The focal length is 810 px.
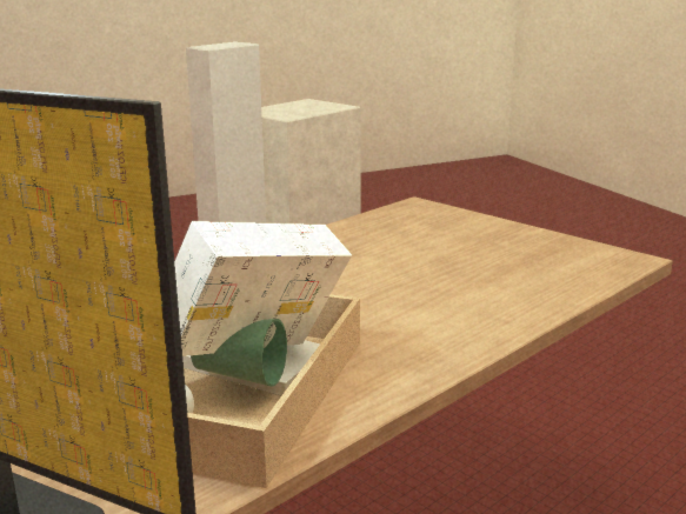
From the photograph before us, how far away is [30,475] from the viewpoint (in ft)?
3.006

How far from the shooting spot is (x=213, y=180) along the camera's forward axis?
9.029 feet

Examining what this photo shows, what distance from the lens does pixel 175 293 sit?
0.589 meters

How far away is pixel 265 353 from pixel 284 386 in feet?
0.186

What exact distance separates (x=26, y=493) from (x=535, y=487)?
4.819 ft

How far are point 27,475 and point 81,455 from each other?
274 millimetres

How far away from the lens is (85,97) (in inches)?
22.15

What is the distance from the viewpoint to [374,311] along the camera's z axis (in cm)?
134.9

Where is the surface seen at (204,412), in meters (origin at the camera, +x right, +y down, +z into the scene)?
(-0.182, 0.203, 1.043)

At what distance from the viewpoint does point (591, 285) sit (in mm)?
1452

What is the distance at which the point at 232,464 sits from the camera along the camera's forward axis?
902 millimetres

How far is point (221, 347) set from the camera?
1.041 metres

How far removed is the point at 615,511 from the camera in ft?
6.419

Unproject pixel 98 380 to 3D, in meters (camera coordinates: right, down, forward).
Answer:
(-0.201, 0.101, 0.650)

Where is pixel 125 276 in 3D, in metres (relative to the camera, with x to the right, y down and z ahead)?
(-0.164, 0.015, 0.598)
